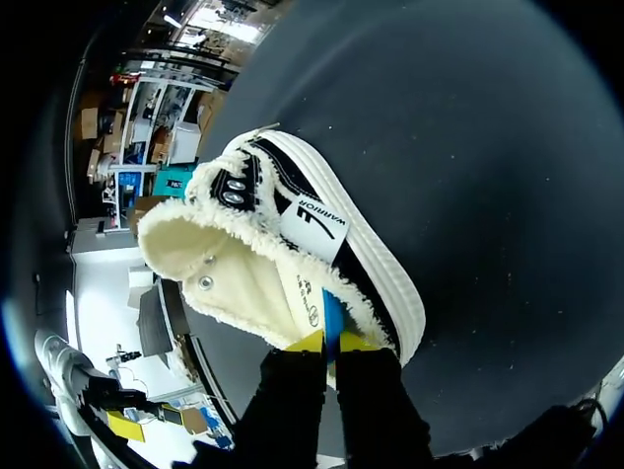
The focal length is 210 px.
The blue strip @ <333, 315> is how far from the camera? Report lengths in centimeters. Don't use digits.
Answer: Nine centimetres
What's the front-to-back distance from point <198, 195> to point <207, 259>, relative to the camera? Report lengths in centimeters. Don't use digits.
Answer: Five centimetres
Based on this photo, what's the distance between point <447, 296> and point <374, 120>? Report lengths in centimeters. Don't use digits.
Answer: Thirteen centimetres
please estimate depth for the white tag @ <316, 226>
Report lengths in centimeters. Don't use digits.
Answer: Eleven centimetres
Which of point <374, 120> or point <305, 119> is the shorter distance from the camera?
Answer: Point <374, 120>
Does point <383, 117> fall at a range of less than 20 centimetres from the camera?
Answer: Yes
